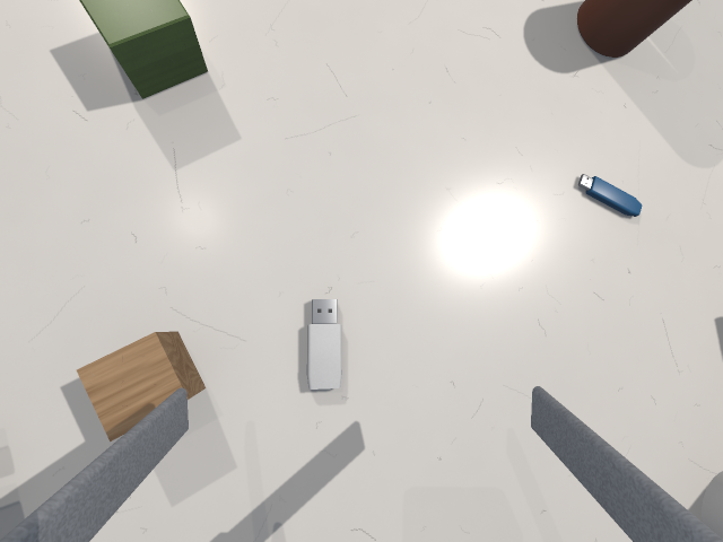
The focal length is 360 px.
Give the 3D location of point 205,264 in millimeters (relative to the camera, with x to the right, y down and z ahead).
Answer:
(-75, -3, 173)

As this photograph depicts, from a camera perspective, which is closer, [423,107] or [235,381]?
[235,381]

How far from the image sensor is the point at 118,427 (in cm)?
13.2

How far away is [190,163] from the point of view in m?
0.18

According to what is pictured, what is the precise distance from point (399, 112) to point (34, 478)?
240mm

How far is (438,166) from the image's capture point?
205mm

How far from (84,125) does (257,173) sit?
0.08 metres

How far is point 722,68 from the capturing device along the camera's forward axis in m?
0.26

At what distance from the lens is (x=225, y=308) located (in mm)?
172

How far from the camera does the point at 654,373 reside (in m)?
0.21

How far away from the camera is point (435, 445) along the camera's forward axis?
0.590 feet

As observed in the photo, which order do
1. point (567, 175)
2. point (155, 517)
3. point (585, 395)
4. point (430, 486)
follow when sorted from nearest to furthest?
point (155, 517), point (430, 486), point (585, 395), point (567, 175)

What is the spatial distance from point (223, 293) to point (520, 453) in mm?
170

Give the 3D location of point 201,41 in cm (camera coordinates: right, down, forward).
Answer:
(-8.4, -12.1, 19.1)

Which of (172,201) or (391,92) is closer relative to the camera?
(172,201)

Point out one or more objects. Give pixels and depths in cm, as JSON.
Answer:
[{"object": "USB stick", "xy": [324, 346], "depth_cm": 17.0}, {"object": "plug", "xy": [610, 195], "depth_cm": 21.7}, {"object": "block", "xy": [139, 379], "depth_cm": 13.5}]

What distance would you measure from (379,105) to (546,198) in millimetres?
111

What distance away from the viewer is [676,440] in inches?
8.06
